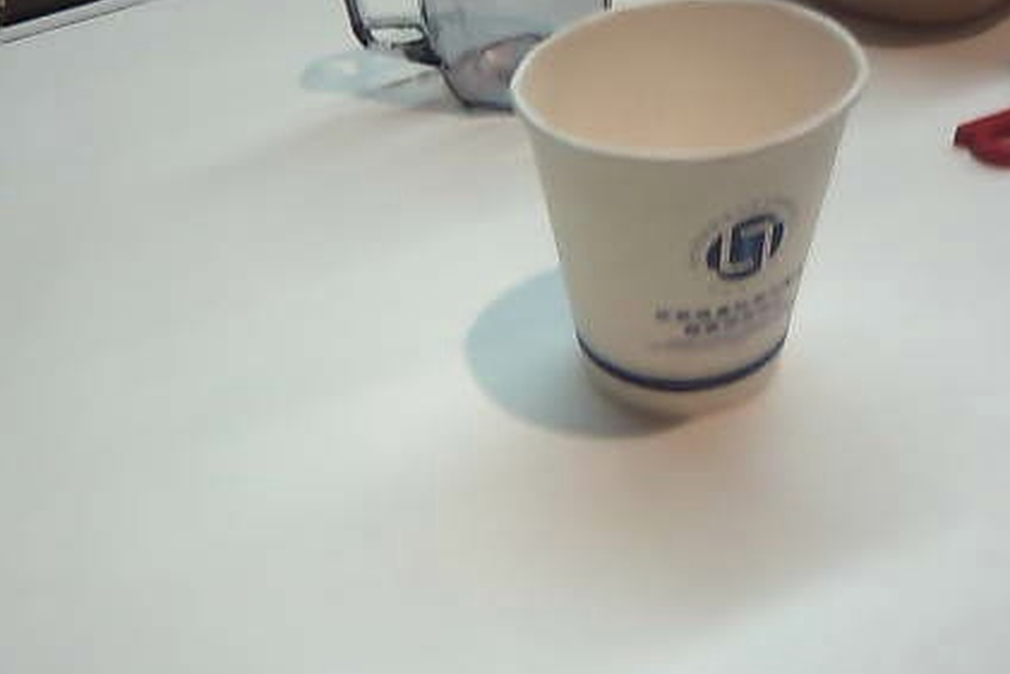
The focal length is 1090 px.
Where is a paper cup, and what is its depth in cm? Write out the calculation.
Pixel: (680, 118)
Edge pixels: (668, 2), (769, 375)
Span in pixels = √((769 - 668)² + (375 - 2)²) = 386 px
Physical span ≈ 9.7 cm
Distance = focal length × physical span / span in pixels = 1090 × 9.7 / 386 = 27.4 cm
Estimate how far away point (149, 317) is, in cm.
35.0
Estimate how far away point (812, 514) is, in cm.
25.4
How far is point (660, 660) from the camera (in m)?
0.232
